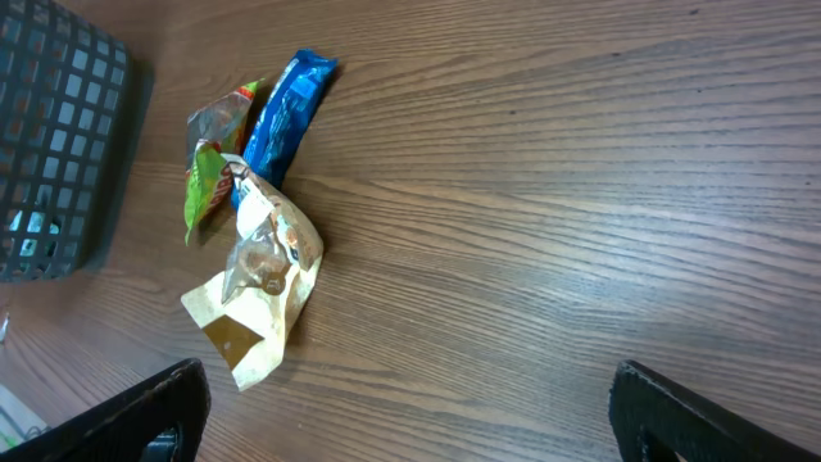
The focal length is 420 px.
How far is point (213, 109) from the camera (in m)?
0.47
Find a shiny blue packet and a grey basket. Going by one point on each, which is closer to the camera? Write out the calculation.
Shiny blue packet: at (286, 116), depth ≈ 43.1 cm
Grey basket: at (67, 64), depth ≈ 51.3 cm
Comparison: 43.1 < 51.3
Closer to the camera: shiny blue packet
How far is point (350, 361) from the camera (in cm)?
38.5
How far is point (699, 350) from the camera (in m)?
0.26
